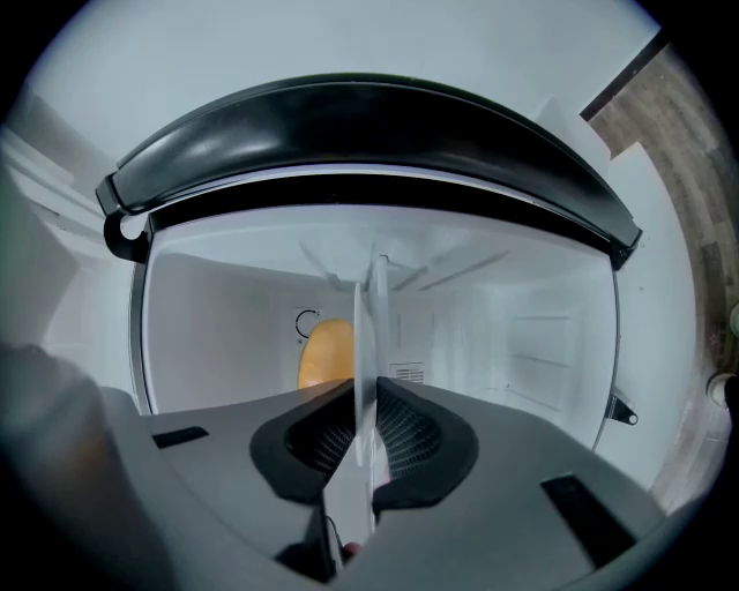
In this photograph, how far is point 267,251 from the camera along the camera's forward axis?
0.099m

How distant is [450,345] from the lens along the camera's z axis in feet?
0.900

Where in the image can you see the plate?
[366,346]

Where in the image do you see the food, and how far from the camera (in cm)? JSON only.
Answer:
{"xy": [326, 353], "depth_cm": 12.8}

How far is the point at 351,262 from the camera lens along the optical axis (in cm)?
13.2

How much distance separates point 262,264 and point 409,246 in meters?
0.108

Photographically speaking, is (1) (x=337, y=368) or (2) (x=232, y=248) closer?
(2) (x=232, y=248)

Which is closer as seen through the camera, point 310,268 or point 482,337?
point 310,268

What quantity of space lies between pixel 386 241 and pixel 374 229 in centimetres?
2.9

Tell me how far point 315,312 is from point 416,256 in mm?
194

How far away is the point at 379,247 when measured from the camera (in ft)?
0.375

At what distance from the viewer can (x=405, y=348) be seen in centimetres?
27.2

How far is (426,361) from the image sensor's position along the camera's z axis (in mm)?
270

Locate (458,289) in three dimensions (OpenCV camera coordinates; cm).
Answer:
(15.5, -0.6, 28.0)

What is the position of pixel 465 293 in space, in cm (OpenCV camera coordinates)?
(17.0, 0.2, 28.2)

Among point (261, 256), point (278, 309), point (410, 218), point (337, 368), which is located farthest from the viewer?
point (278, 309)

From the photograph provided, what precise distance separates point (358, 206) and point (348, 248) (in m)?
0.048

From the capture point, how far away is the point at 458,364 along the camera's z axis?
0.271 m

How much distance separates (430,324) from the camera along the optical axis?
0.277 meters
